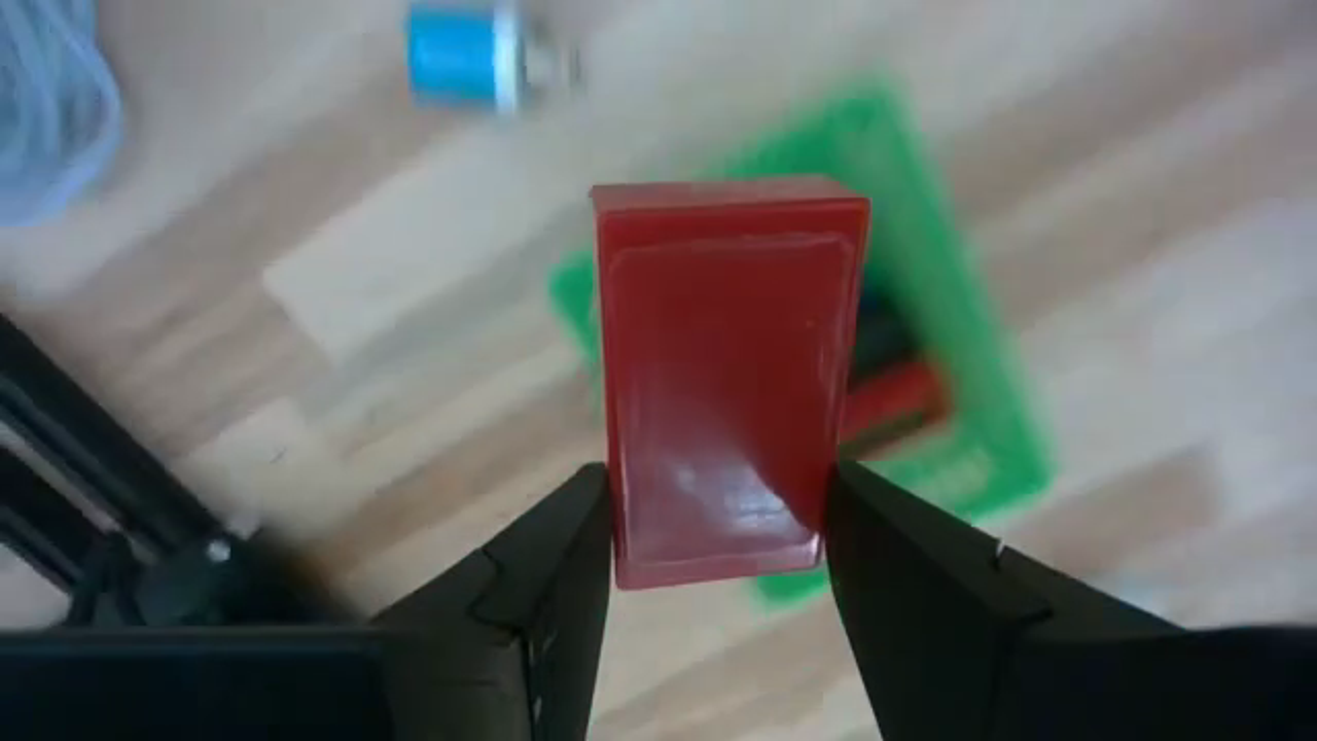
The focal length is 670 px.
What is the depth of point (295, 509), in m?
0.310
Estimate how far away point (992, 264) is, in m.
0.260
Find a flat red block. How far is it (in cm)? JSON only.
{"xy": [725, 371], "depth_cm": 9.1}
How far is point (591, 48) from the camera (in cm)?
23.2
